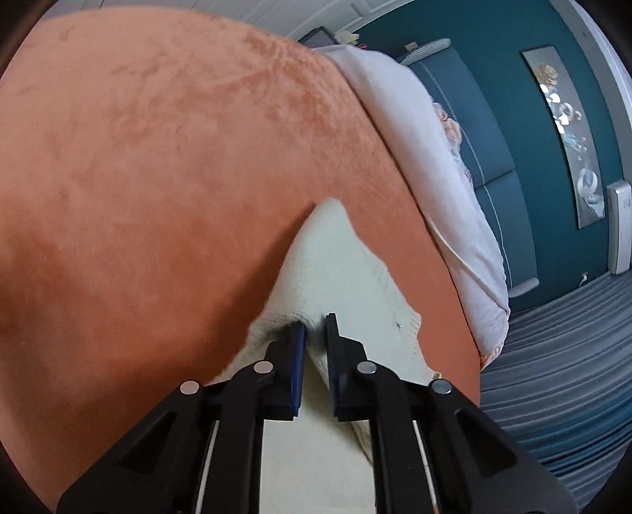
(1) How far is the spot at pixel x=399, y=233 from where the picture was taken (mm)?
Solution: Somewhere near 435 mm.
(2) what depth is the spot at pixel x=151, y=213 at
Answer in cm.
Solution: Around 11.0 cm.
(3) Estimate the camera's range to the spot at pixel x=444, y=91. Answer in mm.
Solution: Estimated at 1043 mm.
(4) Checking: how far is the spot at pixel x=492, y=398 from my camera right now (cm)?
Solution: Looks like 123.8 cm.
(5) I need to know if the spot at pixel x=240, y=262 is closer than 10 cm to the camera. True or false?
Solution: False.
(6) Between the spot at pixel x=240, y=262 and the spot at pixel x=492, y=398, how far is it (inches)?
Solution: I get 80.5 in.
